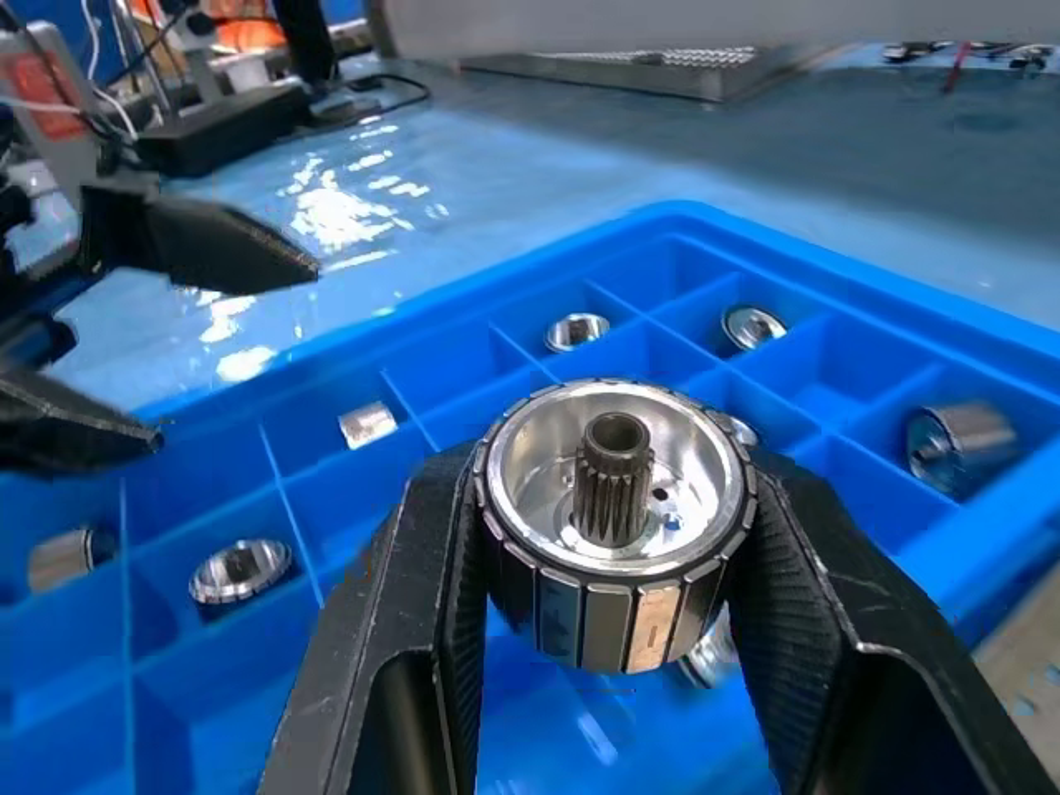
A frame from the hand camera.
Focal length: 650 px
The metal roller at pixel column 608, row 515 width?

31 millimetres

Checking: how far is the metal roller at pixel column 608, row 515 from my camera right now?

76 millimetres

